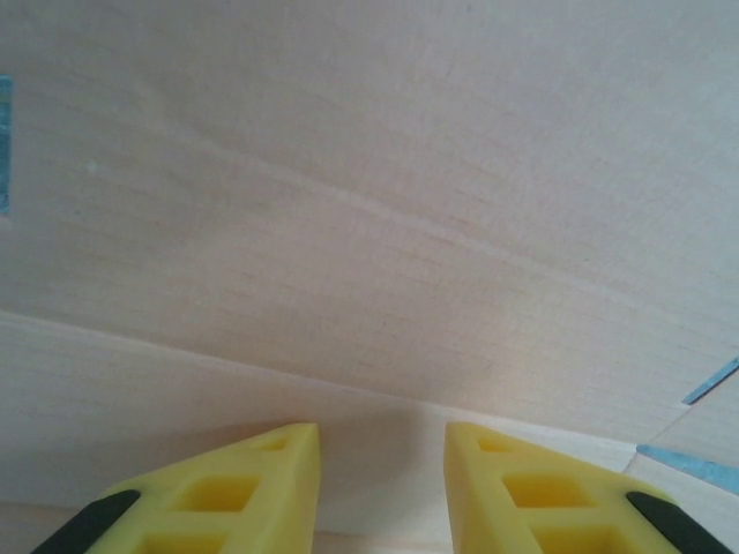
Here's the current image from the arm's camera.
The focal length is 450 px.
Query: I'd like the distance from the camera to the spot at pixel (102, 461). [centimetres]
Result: 8.7cm, roughly.
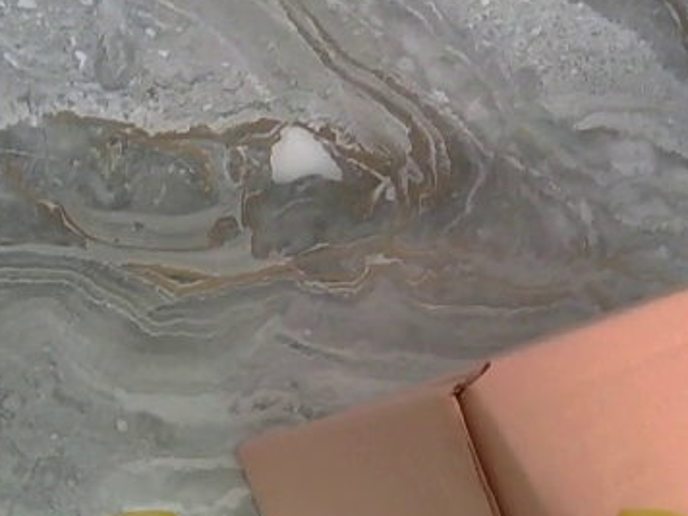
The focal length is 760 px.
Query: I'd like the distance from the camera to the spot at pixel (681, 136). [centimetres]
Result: 29.5cm, roughly.
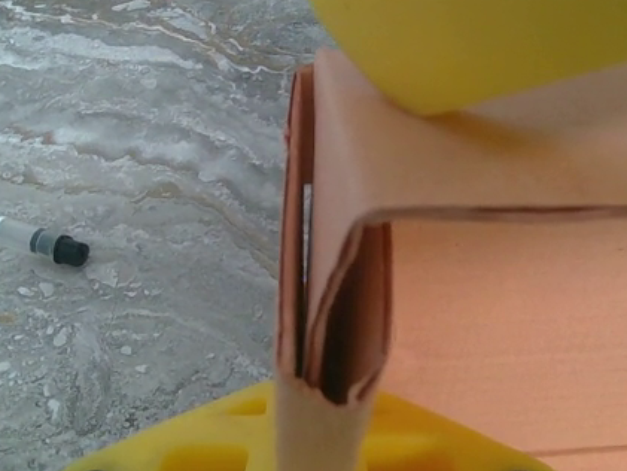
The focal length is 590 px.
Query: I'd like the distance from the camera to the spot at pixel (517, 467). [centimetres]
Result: 6.6cm, roughly.
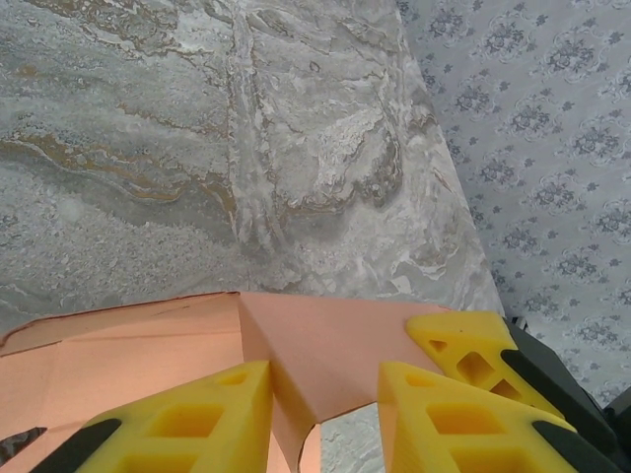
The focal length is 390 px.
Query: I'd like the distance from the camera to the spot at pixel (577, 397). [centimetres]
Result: 12.2cm, roughly.
